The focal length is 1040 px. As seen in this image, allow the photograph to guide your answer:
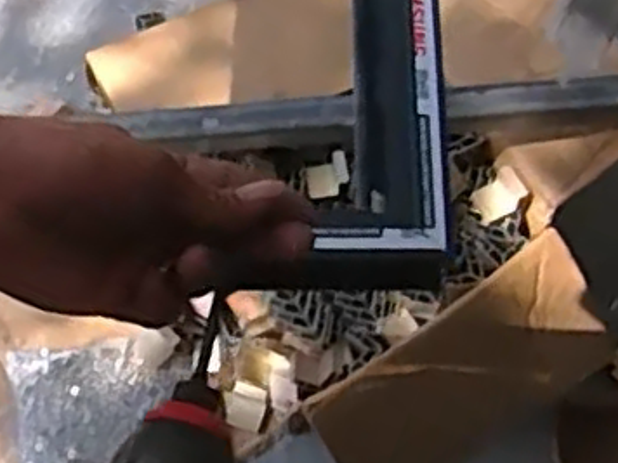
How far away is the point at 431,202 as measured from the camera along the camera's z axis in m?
0.584

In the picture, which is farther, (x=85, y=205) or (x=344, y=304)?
(x=344, y=304)

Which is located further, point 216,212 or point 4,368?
point 4,368

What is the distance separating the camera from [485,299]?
114.7 centimetres

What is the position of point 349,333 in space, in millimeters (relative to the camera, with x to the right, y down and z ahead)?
(49, 123, 1269)

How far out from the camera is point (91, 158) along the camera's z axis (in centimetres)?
41.2

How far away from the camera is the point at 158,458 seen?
15.17 inches

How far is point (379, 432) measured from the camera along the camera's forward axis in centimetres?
118.2

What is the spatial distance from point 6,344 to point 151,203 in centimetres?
101.4

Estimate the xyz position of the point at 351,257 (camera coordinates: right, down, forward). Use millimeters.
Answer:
(24, 14, 583)

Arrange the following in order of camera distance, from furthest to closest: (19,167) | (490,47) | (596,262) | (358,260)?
(596,262) → (490,47) → (358,260) → (19,167)

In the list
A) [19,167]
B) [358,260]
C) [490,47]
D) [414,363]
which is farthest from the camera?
[490,47]

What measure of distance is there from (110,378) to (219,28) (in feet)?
1.525

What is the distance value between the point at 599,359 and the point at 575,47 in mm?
457

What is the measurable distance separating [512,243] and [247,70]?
1.333 ft

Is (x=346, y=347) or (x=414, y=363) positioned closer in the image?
(x=414, y=363)

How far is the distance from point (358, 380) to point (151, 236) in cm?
72.5

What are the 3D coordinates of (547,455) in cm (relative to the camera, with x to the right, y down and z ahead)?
(29.2, 27.3, 128.9)

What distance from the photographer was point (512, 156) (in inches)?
47.24

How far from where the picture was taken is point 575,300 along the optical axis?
3.859ft

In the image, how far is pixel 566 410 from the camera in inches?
51.42

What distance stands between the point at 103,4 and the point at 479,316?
85.3 centimetres

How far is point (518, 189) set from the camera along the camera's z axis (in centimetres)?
120.6
